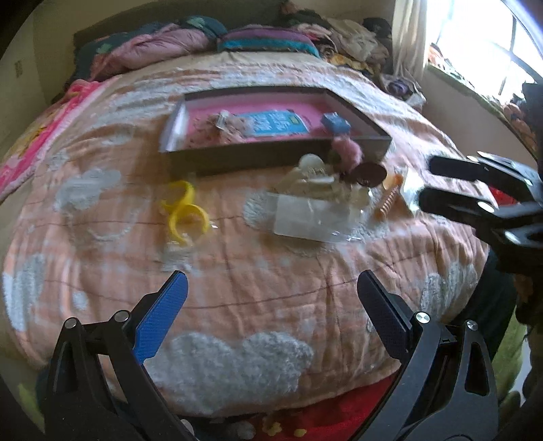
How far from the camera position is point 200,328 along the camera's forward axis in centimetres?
14.0

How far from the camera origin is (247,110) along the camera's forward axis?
1.129 ft

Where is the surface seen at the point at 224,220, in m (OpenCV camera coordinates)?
(-0.044, 0.004, 0.195)

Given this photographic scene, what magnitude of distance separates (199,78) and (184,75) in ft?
0.30

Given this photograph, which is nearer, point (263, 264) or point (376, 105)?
point (263, 264)

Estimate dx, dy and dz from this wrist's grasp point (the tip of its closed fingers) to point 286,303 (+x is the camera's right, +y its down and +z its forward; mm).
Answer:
(12, 35, 27)

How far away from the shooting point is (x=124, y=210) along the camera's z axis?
0.618 ft

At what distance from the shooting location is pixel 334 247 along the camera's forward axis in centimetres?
18.8

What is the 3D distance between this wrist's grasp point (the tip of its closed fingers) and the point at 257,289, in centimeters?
4.0

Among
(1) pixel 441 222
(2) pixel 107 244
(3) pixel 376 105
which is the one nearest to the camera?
(2) pixel 107 244

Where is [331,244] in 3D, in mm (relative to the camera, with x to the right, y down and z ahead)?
(57, 26, 190)

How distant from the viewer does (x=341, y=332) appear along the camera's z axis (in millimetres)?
151

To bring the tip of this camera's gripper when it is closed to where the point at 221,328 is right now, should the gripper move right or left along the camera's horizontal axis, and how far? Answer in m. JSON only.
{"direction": "left", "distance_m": 0.038}

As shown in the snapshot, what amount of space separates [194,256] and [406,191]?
249mm

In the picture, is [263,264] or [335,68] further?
[335,68]

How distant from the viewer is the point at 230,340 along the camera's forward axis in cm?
13.9

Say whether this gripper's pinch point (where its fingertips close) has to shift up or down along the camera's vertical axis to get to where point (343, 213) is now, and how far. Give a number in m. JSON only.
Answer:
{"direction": "up", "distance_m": 0.037}

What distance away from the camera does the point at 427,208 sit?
0.350 ft

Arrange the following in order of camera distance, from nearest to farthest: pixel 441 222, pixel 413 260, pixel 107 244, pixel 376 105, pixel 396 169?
1. pixel 107 244
2. pixel 413 260
3. pixel 441 222
4. pixel 396 169
5. pixel 376 105

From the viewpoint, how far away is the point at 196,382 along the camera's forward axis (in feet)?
0.40

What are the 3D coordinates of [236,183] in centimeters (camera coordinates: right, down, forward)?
(-3.8, -3.6, 22.4)

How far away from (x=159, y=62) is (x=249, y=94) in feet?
3.48

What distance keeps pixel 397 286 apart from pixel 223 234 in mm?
177

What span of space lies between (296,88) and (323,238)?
34.3 centimetres

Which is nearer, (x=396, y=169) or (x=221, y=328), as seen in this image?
(x=221, y=328)

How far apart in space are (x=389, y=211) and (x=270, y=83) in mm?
457

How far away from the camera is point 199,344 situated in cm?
13.4
